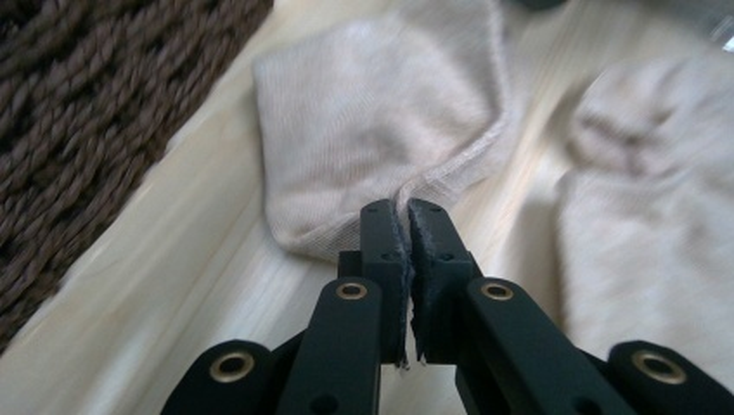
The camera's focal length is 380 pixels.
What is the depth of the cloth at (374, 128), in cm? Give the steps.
Physical span ≈ 7.3 cm
Edges: (265, 170), (506, 78)
Apparent span = √((506 − 265)² + (170 − 78)²) = 258 px
Distance from the camera = focal length × physical span / apparent span = 380 × 7.3 / 258 = 10.8 cm
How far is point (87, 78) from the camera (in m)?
0.10
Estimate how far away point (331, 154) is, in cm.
10.4
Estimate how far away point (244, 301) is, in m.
0.11
